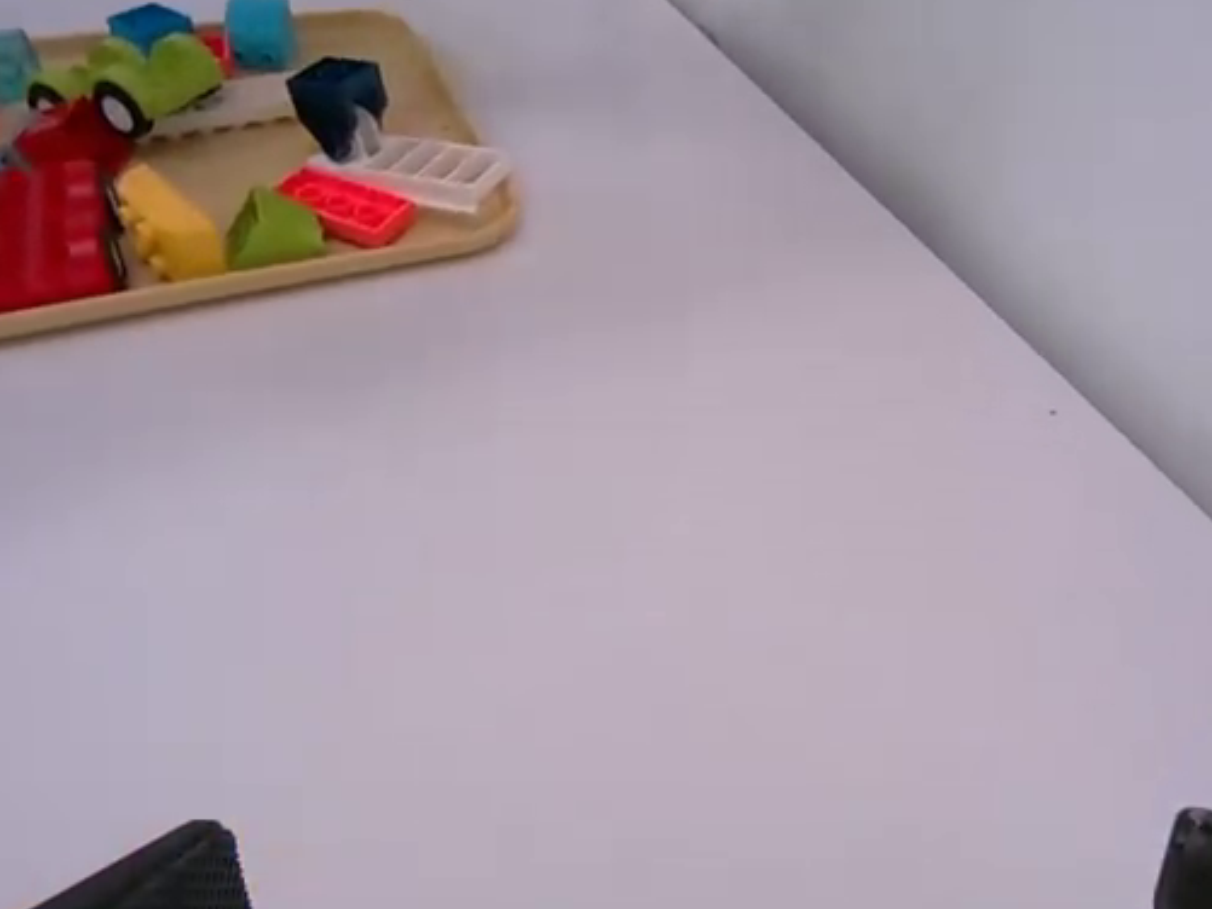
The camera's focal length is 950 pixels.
Is the tray at pixel x=218, y=165 closer to the left or right edge of the photo?
left
Someone facing the camera is told to glance toward the yellow block at pixel x=175, y=238. With 12 o'clock straight ahead, should they glance nearer 9 o'clock or 3 o'clock?
3 o'clock
